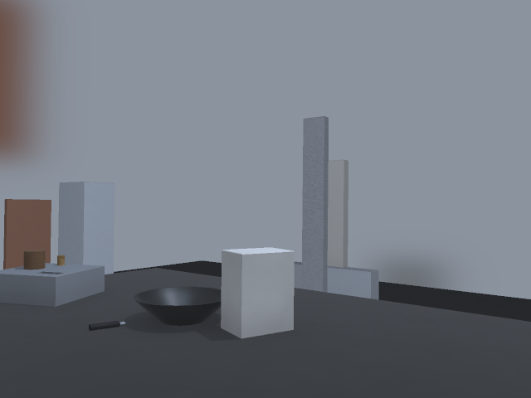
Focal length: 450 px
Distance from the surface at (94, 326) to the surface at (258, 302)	197 millimetres
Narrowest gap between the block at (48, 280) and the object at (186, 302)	144 millimetres
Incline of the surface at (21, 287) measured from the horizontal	90°
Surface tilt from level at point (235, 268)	90°
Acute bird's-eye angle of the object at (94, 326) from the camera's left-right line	34°
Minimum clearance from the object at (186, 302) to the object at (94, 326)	26 millimetres
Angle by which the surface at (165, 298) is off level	45°
